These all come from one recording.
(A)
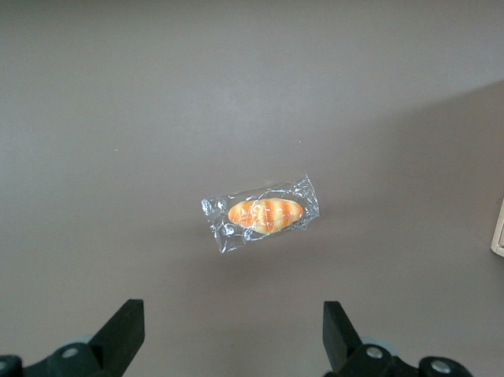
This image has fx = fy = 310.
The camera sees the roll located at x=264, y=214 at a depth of 0.535m.
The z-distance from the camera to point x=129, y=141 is 0.547m.
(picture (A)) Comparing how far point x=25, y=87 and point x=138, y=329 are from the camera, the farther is point x=25, y=87.
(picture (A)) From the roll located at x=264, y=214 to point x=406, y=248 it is 0.280m.
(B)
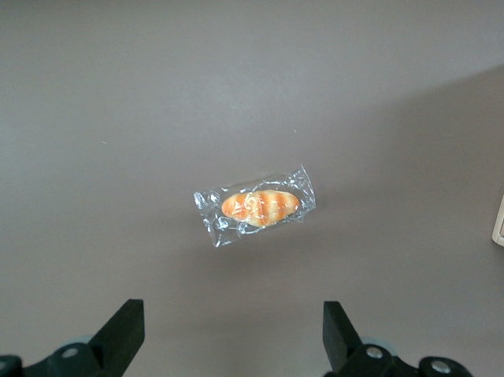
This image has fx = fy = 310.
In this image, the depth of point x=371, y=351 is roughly 0.101m.
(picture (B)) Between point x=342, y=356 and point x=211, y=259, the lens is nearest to point x=342, y=356.
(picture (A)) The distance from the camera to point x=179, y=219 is 0.568m.
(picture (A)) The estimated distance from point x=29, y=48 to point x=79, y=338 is 0.546m.
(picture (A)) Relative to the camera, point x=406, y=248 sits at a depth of 0.574m.
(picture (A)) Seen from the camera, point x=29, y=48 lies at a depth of 0.524m.
